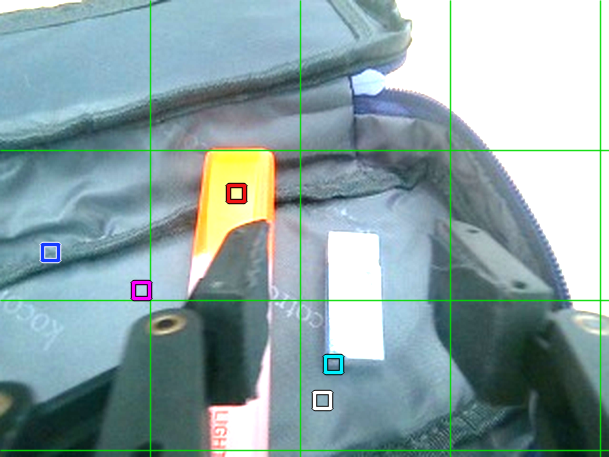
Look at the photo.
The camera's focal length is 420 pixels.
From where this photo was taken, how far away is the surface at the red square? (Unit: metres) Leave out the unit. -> 0.133
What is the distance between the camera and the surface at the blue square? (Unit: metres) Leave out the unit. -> 0.143
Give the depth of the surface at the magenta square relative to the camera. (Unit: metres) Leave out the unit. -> 0.140
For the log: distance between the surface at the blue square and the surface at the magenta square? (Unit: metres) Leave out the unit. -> 0.035
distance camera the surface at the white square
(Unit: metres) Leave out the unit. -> 0.124
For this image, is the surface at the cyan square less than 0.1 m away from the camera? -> nope
